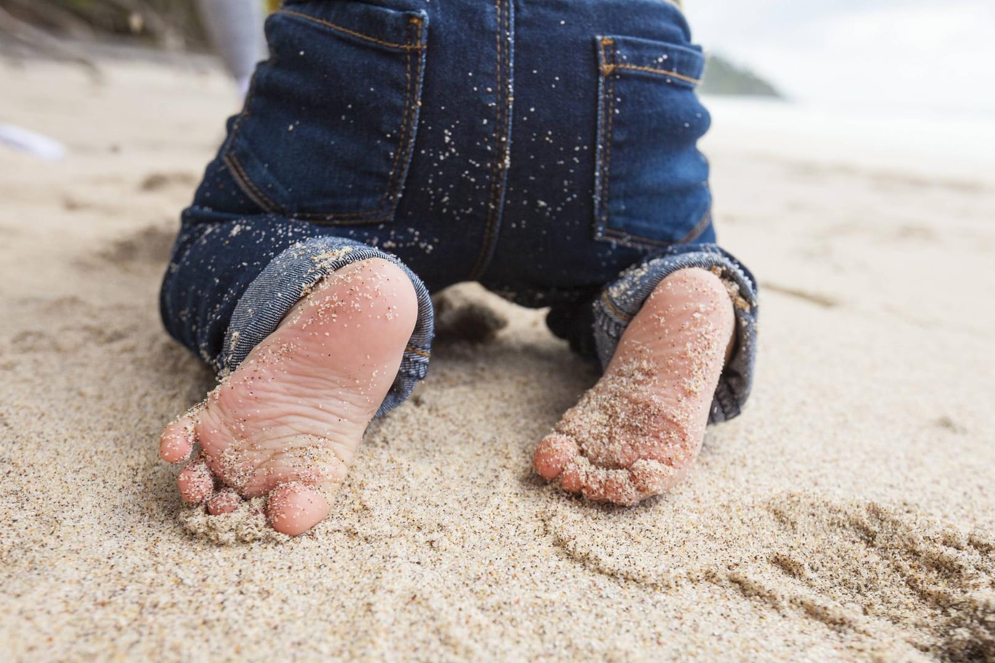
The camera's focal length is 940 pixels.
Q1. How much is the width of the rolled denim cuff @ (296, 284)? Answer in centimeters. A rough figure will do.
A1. Just about 8 cm.

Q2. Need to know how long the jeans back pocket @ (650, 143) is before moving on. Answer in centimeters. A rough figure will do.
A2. Probably 10 cm.

